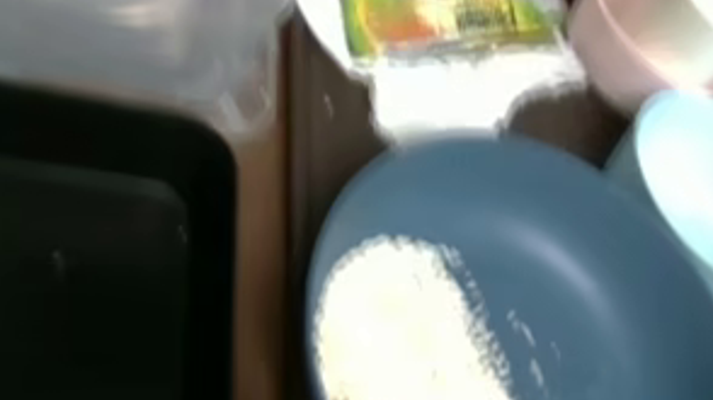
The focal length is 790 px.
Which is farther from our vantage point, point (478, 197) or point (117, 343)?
point (478, 197)

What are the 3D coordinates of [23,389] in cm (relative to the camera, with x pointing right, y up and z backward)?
(-11.5, -6.5, -26.9)

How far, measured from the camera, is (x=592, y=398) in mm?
358

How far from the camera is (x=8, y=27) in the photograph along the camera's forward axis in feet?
0.993

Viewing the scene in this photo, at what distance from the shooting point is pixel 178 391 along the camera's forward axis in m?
0.290

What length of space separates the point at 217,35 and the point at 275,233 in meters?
0.087

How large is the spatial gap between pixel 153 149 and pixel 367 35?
13.3cm

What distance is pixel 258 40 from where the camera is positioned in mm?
323

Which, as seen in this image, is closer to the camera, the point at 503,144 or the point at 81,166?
the point at 81,166

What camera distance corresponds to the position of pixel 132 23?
307 mm

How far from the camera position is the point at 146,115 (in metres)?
0.299

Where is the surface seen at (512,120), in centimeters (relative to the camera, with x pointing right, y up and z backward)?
(8.5, 4.4, -43.4)

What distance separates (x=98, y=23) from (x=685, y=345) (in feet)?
0.940

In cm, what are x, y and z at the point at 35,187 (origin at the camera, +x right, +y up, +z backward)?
(-12.7, 0.5, -30.7)

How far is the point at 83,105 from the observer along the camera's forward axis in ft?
0.958

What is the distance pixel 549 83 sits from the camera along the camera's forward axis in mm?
447

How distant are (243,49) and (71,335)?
0.134m

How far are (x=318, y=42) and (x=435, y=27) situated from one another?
0.204 ft

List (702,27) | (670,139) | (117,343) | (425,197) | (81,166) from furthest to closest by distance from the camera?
(670,139) → (702,27) → (425,197) → (81,166) → (117,343)

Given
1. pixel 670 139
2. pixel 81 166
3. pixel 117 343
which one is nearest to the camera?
pixel 117 343

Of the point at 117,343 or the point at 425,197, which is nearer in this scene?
the point at 117,343

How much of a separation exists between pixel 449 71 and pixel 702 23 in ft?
0.435

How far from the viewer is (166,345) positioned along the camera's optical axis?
297 millimetres
